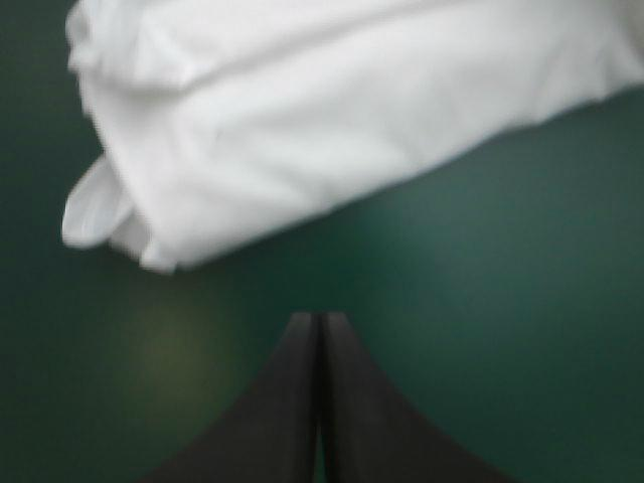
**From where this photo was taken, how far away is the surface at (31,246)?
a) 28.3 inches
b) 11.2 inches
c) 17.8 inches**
b)

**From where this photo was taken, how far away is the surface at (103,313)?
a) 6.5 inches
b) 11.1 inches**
b)

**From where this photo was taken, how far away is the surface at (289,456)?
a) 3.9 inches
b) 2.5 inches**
b)

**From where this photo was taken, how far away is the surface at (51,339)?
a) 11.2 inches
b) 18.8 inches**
a)

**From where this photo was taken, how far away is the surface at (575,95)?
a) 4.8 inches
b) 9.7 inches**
b)

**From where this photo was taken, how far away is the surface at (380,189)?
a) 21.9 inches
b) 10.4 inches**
b)

